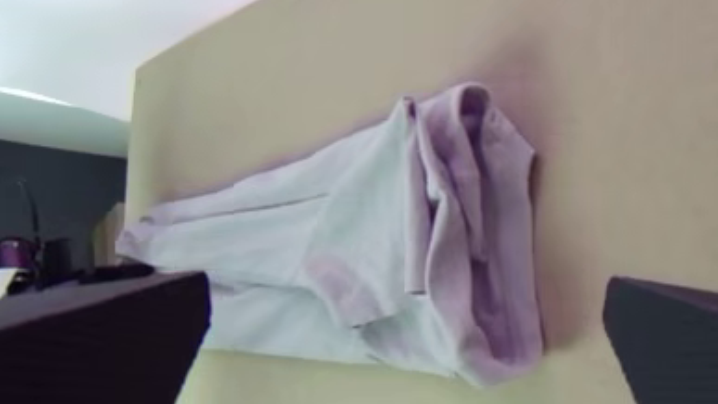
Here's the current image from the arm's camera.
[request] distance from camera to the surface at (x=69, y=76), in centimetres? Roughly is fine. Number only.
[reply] 104
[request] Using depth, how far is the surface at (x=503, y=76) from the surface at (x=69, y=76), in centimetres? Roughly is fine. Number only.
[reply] 88
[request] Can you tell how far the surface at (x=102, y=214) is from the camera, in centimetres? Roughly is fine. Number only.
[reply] 191
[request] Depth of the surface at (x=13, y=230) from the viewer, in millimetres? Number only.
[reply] 1722
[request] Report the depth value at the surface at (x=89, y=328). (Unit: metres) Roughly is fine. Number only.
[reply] 0.07
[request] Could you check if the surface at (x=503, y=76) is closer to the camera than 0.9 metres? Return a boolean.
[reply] True
